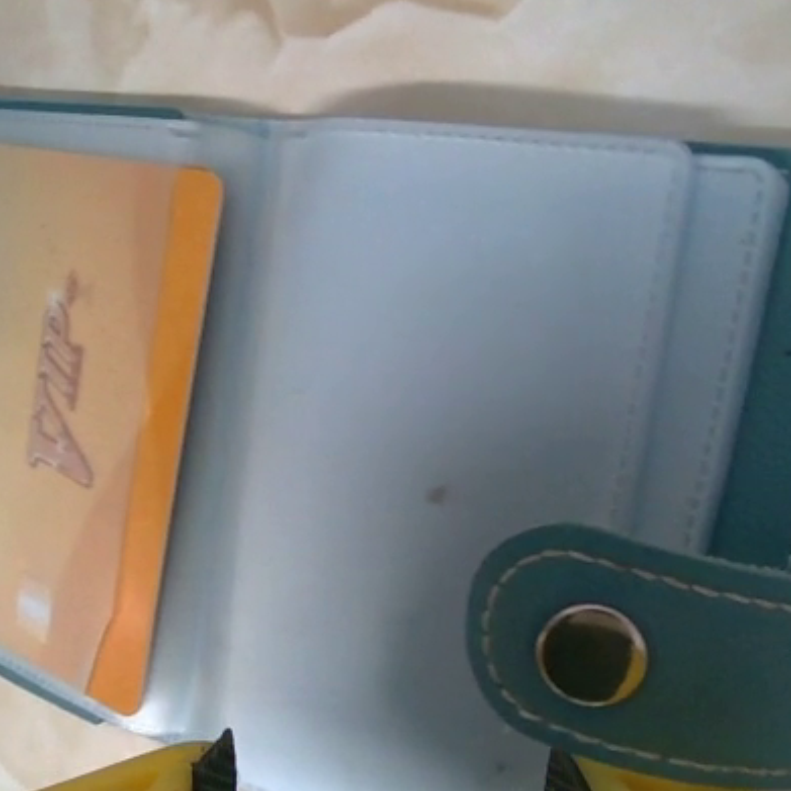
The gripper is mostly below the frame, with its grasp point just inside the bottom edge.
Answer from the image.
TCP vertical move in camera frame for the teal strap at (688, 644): up
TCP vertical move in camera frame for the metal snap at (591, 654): up
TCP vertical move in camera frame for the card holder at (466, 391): up
